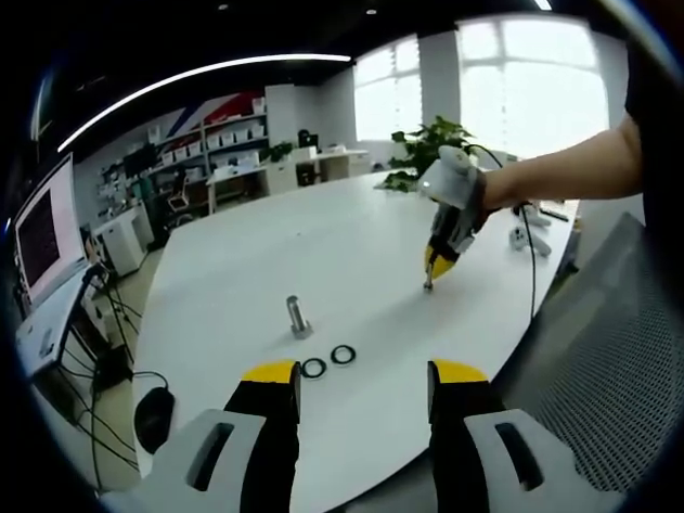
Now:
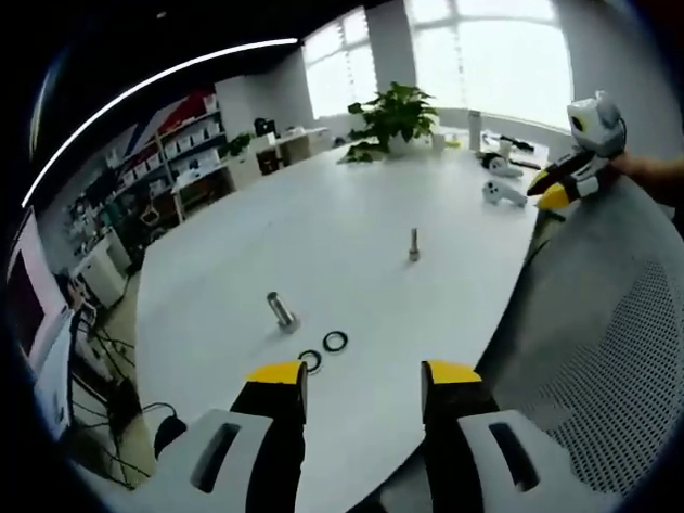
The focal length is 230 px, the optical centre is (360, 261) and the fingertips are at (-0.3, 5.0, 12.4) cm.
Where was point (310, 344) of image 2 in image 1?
[318, 352]
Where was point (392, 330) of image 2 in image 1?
[400, 353]
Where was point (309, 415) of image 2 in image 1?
[303, 417]
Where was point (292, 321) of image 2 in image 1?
[305, 328]
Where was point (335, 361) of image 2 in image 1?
[341, 373]
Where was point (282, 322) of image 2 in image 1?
[296, 327]
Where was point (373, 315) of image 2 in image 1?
[384, 336]
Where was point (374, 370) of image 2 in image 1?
[376, 388]
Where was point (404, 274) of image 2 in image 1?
[418, 305]
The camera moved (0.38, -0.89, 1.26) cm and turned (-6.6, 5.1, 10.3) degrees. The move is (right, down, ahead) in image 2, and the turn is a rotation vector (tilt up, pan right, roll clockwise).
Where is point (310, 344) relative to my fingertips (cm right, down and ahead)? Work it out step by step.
In image 1: (318, 352)
Lens distortion: too large to triangulate
Depth ≈ 29.9 cm
Right of the camera ≈ -7.0 cm
Down from the camera ≈ 11.5 cm
Offset = (right, down, depth) − fingertips = (-7.0, 11.5, 29.9) − (-0.3, 5.0, 12.4) = (-6.7, 6.5, 17.5) cm
Is that point where the fingertips would close? no
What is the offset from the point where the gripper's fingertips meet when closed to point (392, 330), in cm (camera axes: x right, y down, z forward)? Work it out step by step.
In image 1: (400, 353)
Lens distortion: too large to triangulate
Depth ≈ 29.8 cm
Right of the camera ≈ 4.3 cm
Down from the camera ≈ 9.3 cm
Offset = (right, down, depth) − fingertips = (4.3, 9.3, 29.8) − (-0.3, 5.0, 12.4) = (4.6, 4.3, 17.4) cm
Is that point where the fingertips would close? no
